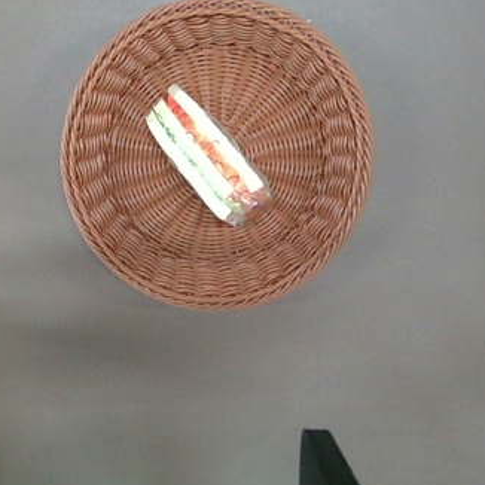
Query: If someone subtracted the length of the basket located at column 116, row 217 from the length of the sandwich and got a negative number, did they make an error?
(a) yes
(b) no
Result: (b)
Query: Which would need a smaller patch of clear table to be put down, the basket located at column 116, row 217 or the sandwich?
(a) the basket
(b) the sandwich
Result: (b)
Query: In the picture, is moving to the basket located at column 116, row 217 from the centre a move away from or towards the left edge?
(a) away from
(b) towards
Result: (b)
